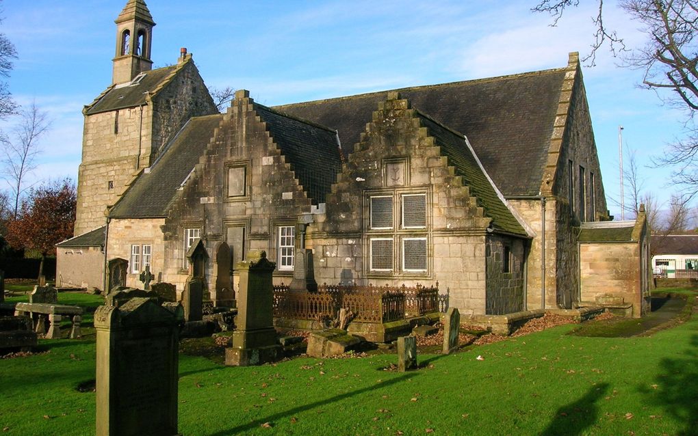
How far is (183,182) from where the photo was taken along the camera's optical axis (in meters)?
31.6

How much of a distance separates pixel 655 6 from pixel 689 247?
68534 mm

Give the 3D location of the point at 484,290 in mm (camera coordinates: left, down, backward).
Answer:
(-4355, 2326, -19422)

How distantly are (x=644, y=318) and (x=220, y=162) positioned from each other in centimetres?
1842

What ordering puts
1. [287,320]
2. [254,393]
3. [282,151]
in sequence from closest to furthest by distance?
[254,393]
[287,320]
[282,151]

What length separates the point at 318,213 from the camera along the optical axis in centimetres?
2255

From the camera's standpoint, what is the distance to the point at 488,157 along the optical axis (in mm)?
25141

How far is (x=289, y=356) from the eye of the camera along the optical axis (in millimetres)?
15367

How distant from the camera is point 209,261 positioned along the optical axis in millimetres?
25797

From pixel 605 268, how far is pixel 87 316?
67.6ft

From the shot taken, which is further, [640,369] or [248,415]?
[640,369]

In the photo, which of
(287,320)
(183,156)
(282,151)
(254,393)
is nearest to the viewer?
(254,393)

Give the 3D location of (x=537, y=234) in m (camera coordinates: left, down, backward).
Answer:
(-7.19, 0.64, -22.98)

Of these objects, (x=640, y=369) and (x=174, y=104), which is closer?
(x=640, y=369)

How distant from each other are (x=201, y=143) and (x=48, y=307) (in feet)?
62.3

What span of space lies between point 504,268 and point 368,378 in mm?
10949

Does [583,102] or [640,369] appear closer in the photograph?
[640,369]

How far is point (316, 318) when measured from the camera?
59.7 ft

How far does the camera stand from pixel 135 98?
39281 millimetres

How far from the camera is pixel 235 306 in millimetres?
24875

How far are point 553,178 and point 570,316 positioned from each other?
521 centimetres

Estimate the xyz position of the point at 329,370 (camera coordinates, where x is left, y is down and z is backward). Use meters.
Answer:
(0.41, 3.21, -12.66)

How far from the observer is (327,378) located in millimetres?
11727
